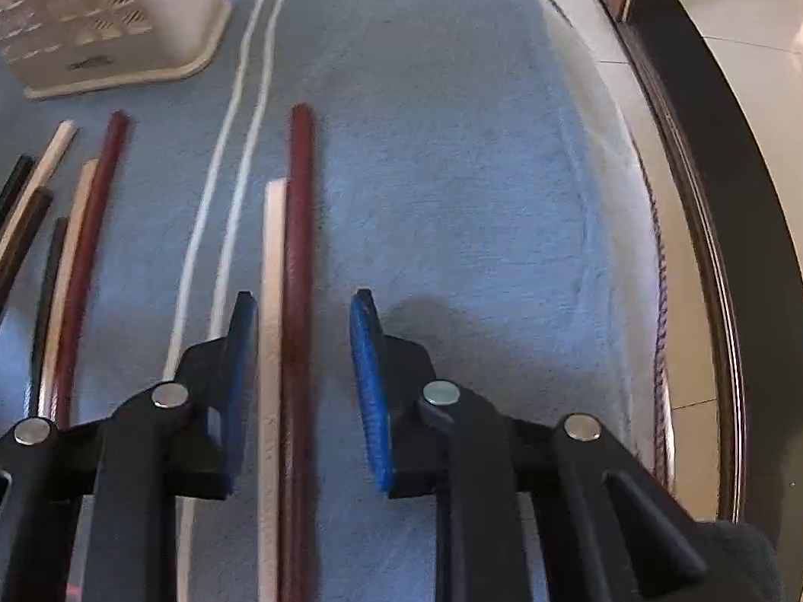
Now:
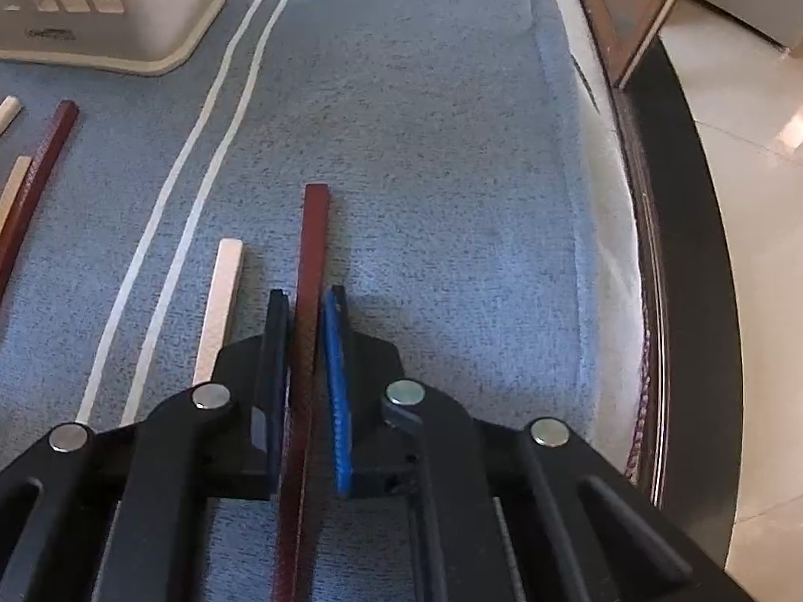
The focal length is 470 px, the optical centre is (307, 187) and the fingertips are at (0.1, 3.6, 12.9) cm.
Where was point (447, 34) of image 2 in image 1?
out of view
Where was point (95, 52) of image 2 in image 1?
[132, 70]
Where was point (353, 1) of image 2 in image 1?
out of view
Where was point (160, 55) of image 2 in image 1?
[189, 59]
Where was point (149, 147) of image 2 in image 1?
[194, 132]
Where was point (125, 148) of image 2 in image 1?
[174, 138]
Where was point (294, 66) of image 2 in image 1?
[302, 42]
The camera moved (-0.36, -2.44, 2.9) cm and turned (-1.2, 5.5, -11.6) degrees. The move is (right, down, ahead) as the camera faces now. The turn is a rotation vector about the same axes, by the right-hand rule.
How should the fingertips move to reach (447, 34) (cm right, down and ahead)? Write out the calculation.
In image 1: out of view, so can't triangulate
Depth ≈ 16.7 cm
Right of the camera ≈ 5.3 cm
Down from the camera ≈ -5.8 cm
Offset = (right, down, depth) - fingertips = (5.3, -5.8, 16.7) - (0.1, 3.6, 12.9) = (5.2, -9.4, 3.8) cm
Between the fingers? no
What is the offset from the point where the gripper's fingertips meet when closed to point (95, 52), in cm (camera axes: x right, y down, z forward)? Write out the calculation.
In image 1: (132, 70)
Lens distortion: large, but it has little effect on this depth
With the camera's turn undone = (132, 70) rotated by (1.2, -5.5, 11.6) degrees = (107, 16)
Parallax in y = 16 - 52 = -36 px
Pixels from centre = 16 - 187 = -171 px
Depth = (focal length × move down - pixels from centre × move ahead) / parallax = (470 × (-2.44) - (-171) × 2.9) / (-36) = (-1146.8 - (-495.9)) / (-36) = -650.9 / (-36) = 18.1 cm
Right of the camera ≈ -9.1 cm
Down from the camera ≈ -5.8 cm
Offset = (right, down, depth) - fingertips = (-9.1, -5.8, 18.1) - (0.1, 3.6, 12.9) = (-9.2, -9.4, 5.2) cm
Between the fingers? no
